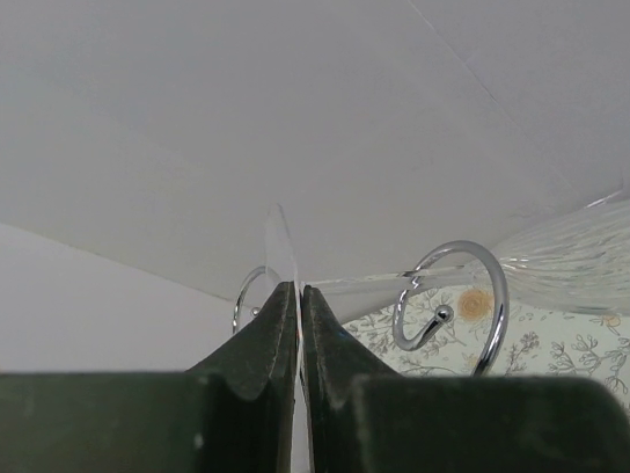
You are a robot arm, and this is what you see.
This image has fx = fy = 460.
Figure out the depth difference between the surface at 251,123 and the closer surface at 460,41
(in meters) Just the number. 0.055
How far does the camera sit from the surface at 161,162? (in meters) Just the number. 0.404
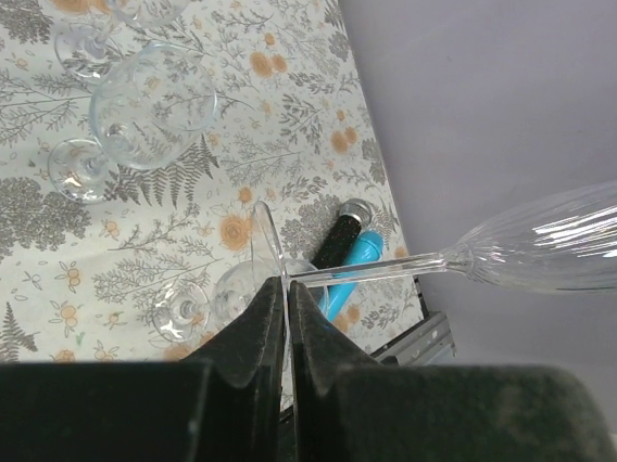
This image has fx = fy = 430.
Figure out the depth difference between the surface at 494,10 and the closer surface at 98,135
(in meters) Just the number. 0.249
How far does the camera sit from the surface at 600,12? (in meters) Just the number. 0.597
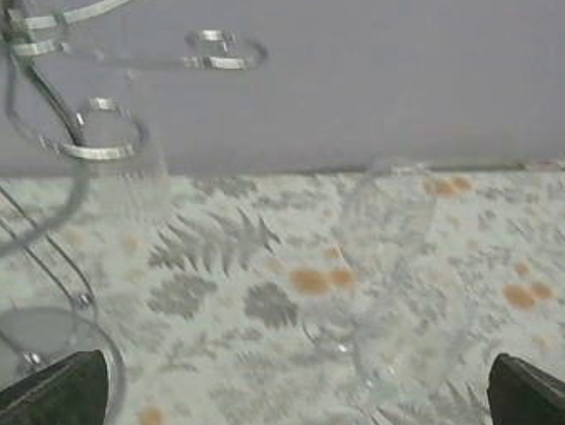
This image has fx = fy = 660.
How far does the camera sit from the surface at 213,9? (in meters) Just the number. 0.695
